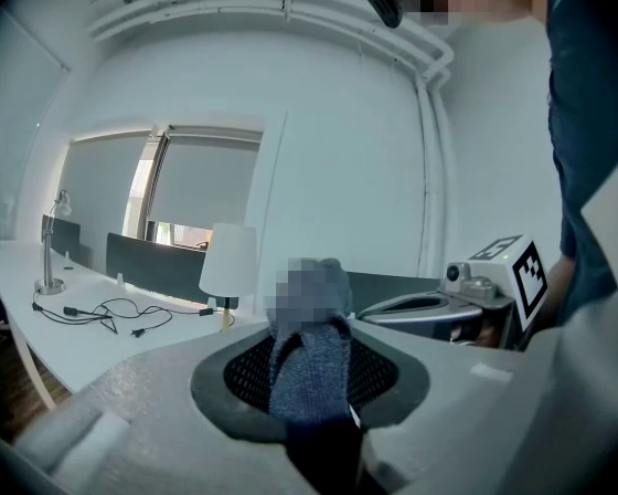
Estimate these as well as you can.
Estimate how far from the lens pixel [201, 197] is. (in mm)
907mm.
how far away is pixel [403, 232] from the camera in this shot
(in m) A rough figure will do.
0.97m.
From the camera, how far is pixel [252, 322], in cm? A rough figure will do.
67cm.
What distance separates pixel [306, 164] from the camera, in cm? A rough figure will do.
83cm.
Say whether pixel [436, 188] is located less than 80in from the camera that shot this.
Yes.
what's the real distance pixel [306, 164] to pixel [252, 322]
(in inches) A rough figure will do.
32in.
